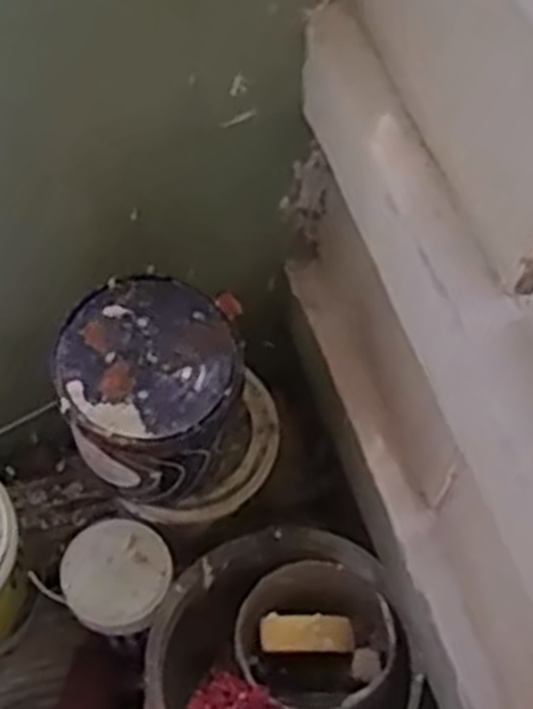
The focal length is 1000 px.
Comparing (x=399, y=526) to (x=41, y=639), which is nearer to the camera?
(x=399, y=526)

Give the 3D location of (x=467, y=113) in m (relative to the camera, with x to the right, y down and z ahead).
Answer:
(0.121, -0.146, 0.649)

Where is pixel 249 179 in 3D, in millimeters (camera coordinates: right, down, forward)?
(-16, -152, 911)

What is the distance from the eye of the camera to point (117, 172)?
0.861m

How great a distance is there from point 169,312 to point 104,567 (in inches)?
10.94

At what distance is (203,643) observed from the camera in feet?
3.272

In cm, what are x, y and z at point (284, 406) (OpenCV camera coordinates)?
(2.0, 6.1, 116.3)

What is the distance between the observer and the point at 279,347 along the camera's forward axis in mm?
1199

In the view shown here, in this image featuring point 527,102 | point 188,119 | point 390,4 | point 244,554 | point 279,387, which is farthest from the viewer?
point 279,387

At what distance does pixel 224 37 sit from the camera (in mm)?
786

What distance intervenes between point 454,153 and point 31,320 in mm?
454

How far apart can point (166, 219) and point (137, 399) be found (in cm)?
20.1

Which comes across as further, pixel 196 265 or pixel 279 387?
pixel 279 387

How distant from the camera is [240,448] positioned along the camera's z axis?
97.0cm

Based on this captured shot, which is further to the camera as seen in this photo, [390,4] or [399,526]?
[399,526]

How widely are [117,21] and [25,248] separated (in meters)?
0.230

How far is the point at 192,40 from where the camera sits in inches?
30.64

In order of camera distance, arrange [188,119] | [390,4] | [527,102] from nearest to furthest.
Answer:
[527,102] < [390,4] < [188,119]

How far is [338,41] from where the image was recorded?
78.4 centimetres

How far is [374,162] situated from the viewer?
0.722m

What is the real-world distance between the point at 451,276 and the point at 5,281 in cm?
43.5

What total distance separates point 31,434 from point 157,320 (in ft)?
1.208

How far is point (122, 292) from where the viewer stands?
83.9cm
